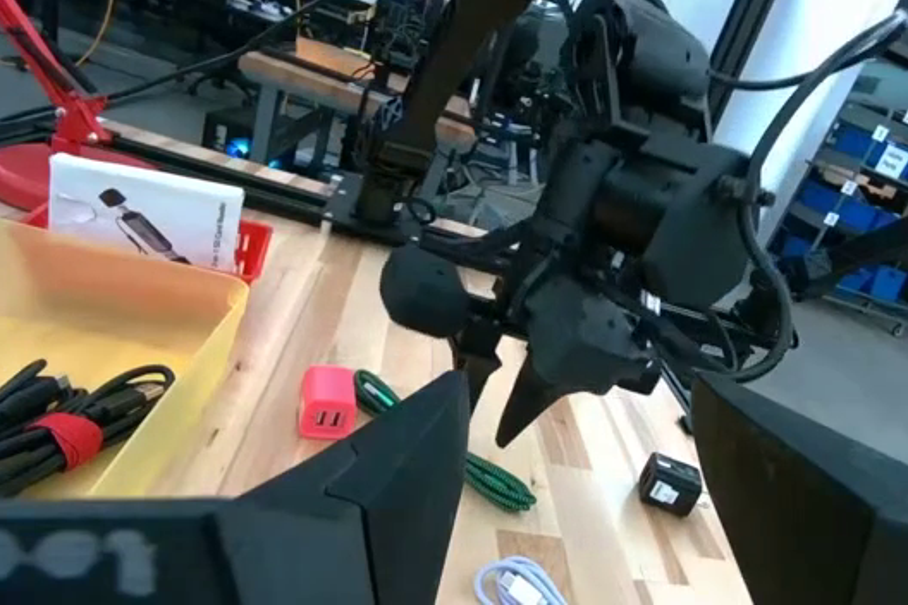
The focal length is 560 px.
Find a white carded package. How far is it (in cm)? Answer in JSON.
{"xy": [160, 215], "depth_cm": 40.9}
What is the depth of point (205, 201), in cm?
41.7
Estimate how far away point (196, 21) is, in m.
3.646
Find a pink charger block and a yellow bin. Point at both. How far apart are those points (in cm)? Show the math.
Pink charger block: pixel (329, 406), depth ≈ 36.6 cm
Yellow bin: pixel (95, 310), depth ≈ 38.6 cm
Offset across the image ≈ 18.4 cm
Depth offset = 38.6 − 36.6 = 2.0 cm
Total distance = √(offset across the image² + depth offset²) = √(18.4² + 2.0²) = 18.5 cm
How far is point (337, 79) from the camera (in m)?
1.924
